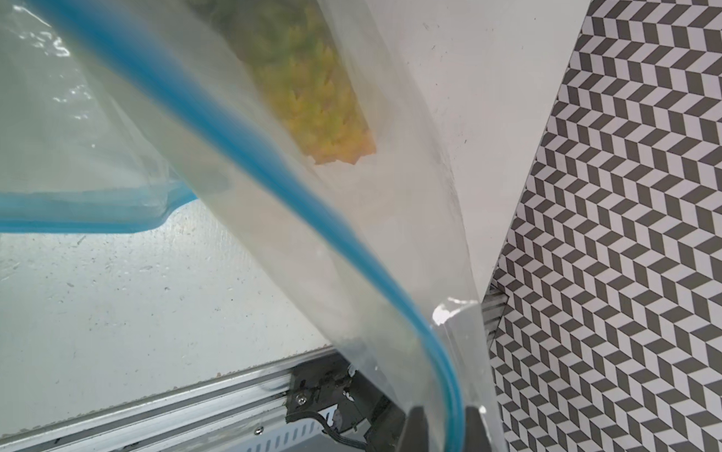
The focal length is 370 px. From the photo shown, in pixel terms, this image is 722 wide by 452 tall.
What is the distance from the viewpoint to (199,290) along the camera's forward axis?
0.344m

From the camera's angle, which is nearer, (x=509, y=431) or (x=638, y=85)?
(x=638, y=85)

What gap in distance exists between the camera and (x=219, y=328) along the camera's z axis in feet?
1.221

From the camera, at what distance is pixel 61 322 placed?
296 millimetres

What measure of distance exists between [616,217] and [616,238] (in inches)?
1.17

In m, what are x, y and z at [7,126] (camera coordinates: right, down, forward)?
(-0.188, -0.052, 0.230)

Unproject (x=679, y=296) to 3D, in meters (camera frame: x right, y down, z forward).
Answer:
(0.434, 0.090, 0.446)

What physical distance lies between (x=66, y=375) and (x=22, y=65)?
206 millimetres

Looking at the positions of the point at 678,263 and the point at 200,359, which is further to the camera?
the point at 678,263

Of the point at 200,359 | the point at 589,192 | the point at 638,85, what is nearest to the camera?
the point at 200,359

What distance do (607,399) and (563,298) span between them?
0.153 m

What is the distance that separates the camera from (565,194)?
0.563 m

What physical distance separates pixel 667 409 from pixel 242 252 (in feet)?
1.921

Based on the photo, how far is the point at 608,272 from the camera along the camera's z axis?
0.520 metres

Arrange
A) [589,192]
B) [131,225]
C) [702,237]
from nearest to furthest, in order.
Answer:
[131,225], [702,237], [589,192]

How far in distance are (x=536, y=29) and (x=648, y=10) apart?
0.606 ft

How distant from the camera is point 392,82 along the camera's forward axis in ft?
1.107

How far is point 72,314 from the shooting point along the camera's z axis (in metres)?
0.297

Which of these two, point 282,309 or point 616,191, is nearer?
point 282,309

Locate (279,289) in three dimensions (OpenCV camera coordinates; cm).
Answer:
(-7.7, 5.8, 38.8)

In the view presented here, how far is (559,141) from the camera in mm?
563

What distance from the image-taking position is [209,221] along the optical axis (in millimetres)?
320

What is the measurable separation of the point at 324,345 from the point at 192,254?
0.199m
